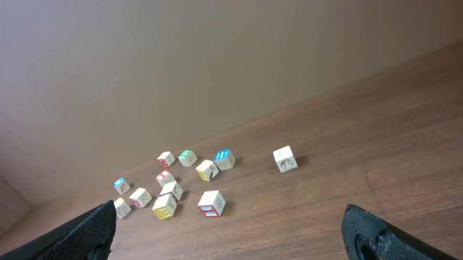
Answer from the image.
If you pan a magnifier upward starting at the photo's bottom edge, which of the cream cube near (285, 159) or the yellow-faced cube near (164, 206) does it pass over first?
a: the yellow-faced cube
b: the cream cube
a
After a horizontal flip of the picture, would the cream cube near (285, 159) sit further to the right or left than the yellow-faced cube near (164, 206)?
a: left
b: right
a
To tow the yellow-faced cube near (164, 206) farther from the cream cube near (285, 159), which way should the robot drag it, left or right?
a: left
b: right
a
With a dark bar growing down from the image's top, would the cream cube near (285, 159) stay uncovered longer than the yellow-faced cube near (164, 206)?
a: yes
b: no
b
